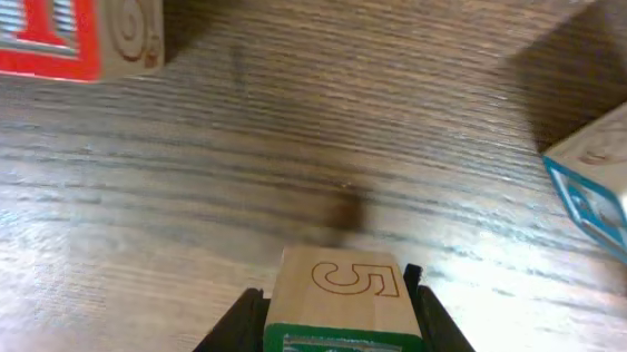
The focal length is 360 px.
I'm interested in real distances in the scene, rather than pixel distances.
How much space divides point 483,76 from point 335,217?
0.187ft

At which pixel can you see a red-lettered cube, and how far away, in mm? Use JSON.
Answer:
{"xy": [64, 22], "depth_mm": 63}

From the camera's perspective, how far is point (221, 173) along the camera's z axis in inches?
4.15

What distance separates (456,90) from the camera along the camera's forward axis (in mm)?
97

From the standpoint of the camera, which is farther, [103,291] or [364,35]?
[103,291]

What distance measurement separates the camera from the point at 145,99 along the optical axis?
0.321 feet

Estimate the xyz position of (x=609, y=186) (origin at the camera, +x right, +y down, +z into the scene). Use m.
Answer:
(0.065, 0.002, 0.078)

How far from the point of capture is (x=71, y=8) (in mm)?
62

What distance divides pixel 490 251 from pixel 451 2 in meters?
0.075

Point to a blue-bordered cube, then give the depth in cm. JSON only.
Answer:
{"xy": [620, 201], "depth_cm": 7.6}

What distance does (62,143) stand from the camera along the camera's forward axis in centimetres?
10.2

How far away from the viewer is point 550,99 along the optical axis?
0.320 ft

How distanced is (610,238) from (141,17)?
125 mm

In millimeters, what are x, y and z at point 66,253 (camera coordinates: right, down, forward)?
(-79, 25, 115)

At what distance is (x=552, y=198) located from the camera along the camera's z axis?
0.354ft

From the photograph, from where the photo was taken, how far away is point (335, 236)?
0.370ft

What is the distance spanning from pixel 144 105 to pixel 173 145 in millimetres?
13

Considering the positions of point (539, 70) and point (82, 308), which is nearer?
point (539, 70)
